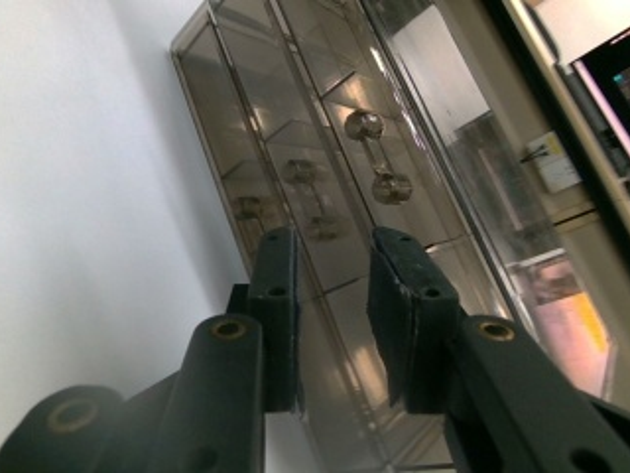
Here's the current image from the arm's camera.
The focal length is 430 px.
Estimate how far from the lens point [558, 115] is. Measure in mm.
1559
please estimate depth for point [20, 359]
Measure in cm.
12.3
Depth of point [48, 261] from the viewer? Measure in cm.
14.0
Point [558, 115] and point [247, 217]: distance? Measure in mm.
1685
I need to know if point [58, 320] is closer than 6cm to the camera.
No
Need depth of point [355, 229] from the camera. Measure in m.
0.166
